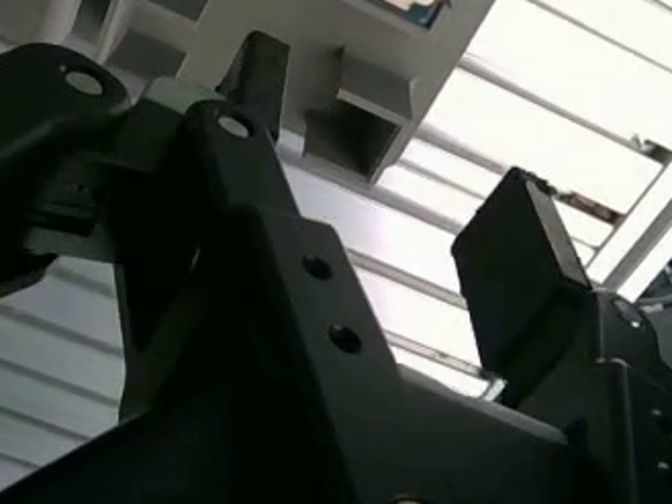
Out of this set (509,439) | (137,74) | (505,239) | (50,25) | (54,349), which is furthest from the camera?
(54,349)

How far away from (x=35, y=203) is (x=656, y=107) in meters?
0.33

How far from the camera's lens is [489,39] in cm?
34.6

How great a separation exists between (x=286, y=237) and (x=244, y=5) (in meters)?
0.27

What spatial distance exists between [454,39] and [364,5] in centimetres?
4.5

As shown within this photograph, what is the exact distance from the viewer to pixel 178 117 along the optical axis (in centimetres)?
11.4

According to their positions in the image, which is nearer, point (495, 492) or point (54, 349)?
point (495, 492)

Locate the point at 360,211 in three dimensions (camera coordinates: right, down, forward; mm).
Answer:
(12, -21, 401)

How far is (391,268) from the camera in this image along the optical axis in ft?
1.39

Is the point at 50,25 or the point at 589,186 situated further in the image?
the point at 589,186

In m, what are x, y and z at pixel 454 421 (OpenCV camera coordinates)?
(0.012, 0.018, 0.086)

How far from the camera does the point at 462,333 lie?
44.6 centimetres

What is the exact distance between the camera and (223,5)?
33.4 centimetres

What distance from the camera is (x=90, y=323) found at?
1.476 feet

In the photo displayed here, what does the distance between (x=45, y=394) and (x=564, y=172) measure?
1.049 ft

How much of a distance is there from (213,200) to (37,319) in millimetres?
386

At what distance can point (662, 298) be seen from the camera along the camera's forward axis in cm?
142.7

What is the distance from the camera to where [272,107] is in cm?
12.4

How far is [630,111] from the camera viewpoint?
0.37 meters

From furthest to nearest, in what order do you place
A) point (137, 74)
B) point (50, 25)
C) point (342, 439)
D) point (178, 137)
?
point (137, 74) > point (50, 25) > point (178, 137) > point (342, 439)

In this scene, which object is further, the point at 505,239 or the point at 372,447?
the point at 505,239

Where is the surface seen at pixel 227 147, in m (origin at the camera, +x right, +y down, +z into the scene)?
(-0.014, -0.014, 0.104)

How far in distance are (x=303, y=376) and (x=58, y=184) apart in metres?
0.04
